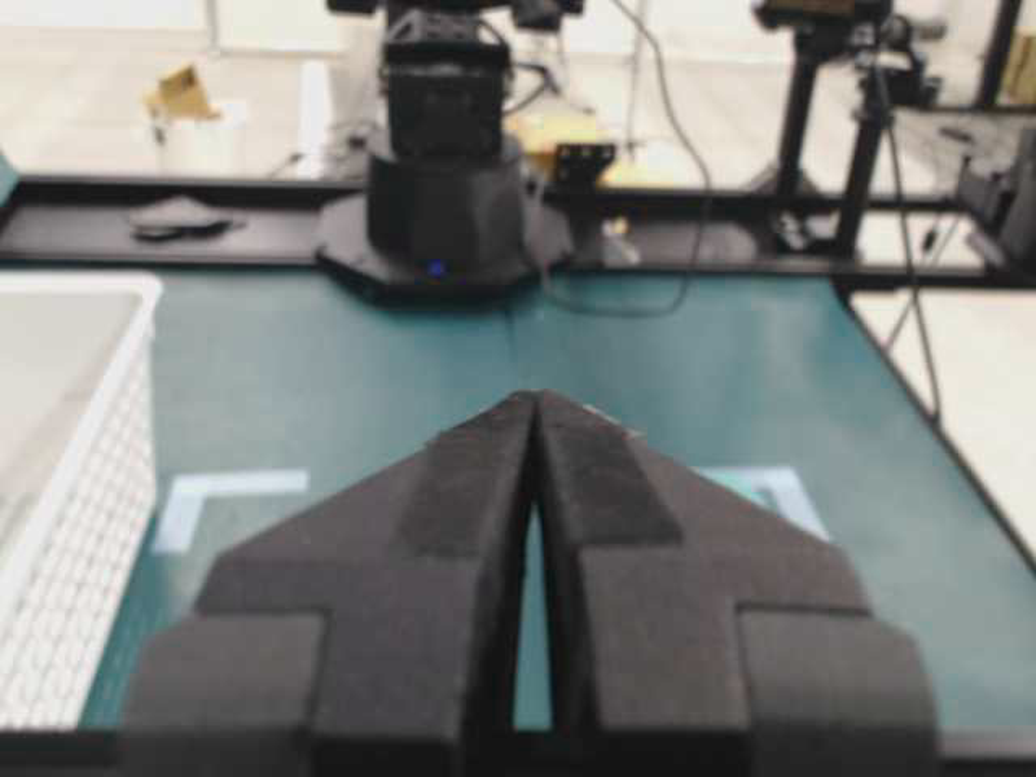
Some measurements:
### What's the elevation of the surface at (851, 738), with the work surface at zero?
31.0 centimeters

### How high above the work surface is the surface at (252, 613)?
30.9 centimeters

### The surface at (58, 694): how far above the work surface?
3.2 centimeters

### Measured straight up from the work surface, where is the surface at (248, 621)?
30.9 centimeters

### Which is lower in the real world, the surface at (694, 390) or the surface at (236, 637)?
the surface at (694, 390)

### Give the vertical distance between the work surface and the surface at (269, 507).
0.0 centimeters

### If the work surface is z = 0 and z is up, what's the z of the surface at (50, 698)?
3.9 centimeters

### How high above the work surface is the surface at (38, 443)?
3.5 centimeters

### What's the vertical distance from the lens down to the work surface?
35.7 centimeters

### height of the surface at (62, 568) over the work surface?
7.9 centimeters

